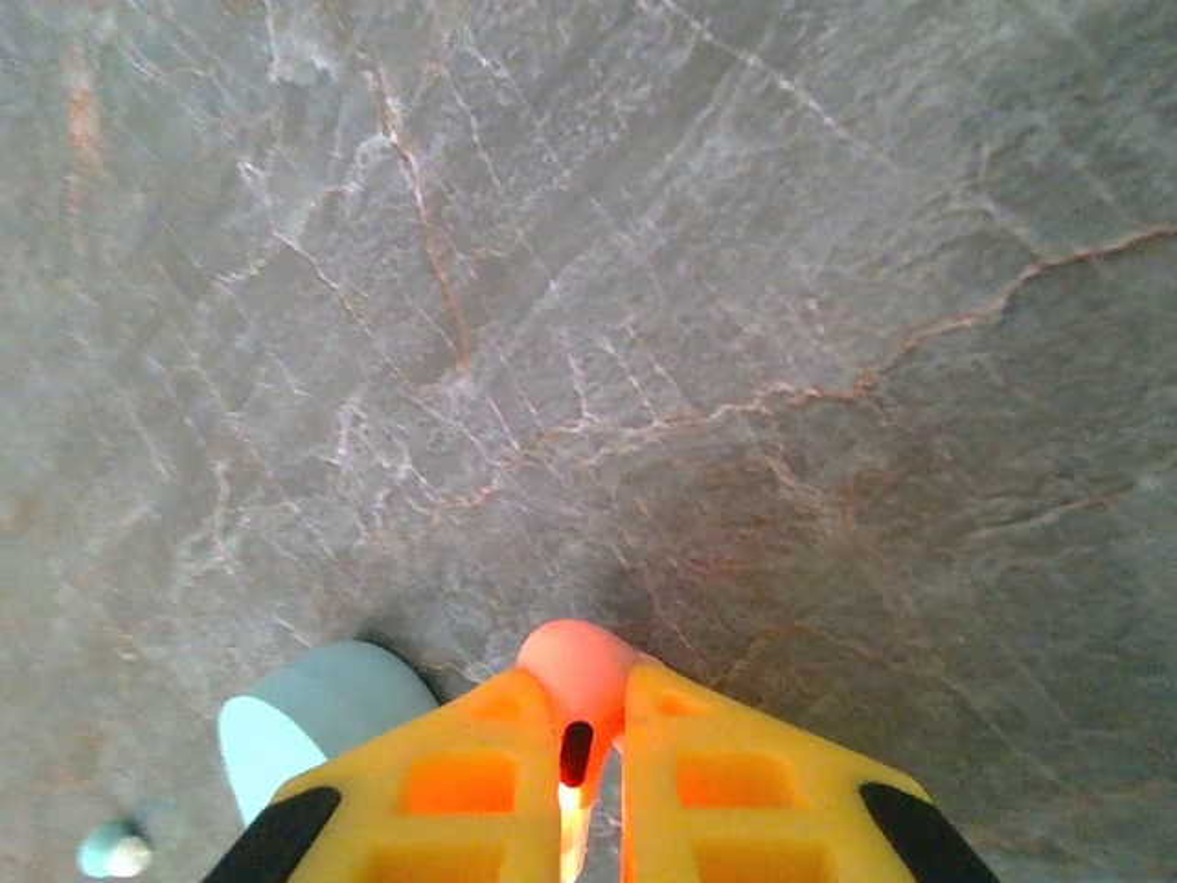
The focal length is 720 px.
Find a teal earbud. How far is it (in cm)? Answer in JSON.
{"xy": [114, 850], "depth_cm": 24.5}
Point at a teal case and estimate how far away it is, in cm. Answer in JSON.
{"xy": [322, 722], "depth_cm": 11.2}
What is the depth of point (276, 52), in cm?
10.4
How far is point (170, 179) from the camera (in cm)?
12.8
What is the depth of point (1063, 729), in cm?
7.2
